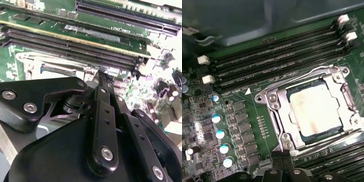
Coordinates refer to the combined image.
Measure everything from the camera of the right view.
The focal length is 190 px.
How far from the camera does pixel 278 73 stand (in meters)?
0.191

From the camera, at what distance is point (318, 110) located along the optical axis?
178 millimetres

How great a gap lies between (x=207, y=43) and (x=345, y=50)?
0.139 meters

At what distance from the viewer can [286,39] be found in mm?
197

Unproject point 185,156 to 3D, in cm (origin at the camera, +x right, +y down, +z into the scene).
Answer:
(-8.3, 6.2, 17.4)

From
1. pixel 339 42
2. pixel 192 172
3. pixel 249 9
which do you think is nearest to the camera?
pixel 249 9

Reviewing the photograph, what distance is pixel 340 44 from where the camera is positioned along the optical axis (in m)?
0.193

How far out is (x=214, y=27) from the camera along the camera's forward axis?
162 mm

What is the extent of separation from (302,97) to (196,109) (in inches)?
4.15

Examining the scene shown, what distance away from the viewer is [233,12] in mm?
150

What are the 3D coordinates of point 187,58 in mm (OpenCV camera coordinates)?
(-90, -34, 191)

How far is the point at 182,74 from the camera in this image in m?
0.189

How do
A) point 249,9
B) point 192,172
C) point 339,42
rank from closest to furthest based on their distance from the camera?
point 249,9
point 192,172
point 339,42

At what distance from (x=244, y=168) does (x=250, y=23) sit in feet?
0.450

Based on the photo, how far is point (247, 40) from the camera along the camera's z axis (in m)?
0.199

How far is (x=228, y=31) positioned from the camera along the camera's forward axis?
0.578ft

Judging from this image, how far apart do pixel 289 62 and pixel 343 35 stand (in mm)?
62

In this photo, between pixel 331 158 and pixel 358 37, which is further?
pixel 358 37

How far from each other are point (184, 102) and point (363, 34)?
8.04 inches

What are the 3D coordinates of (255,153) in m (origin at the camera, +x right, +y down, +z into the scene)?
(-0.017, 0.059, 0.175)

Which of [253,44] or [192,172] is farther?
[253,44]

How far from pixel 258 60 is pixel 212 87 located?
5.4 cm
